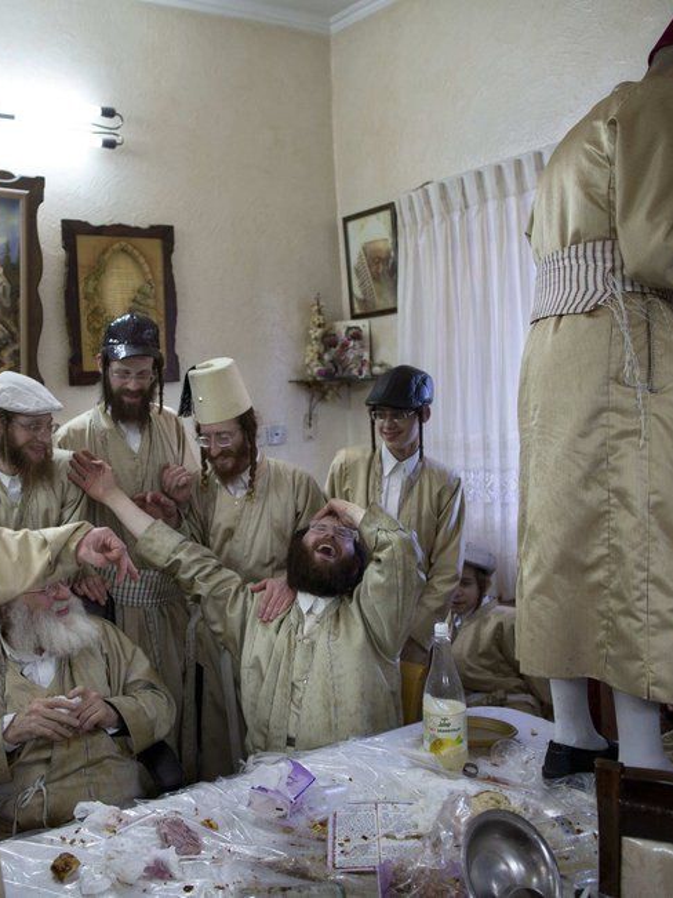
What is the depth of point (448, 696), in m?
2.070
